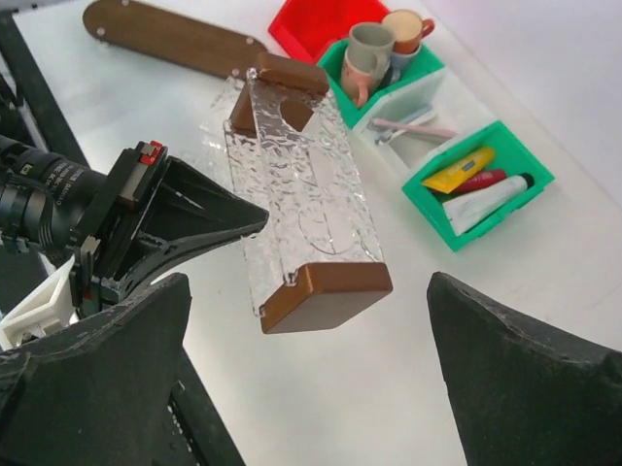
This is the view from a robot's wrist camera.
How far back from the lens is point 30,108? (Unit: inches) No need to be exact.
24 inches.
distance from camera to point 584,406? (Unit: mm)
65 millimeters.
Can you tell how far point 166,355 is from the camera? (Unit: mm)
123 millimeters.
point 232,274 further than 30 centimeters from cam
Yes.
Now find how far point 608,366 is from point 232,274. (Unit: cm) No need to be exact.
51 centimeters.
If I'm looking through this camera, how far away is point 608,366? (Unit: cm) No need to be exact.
7 centimeters.
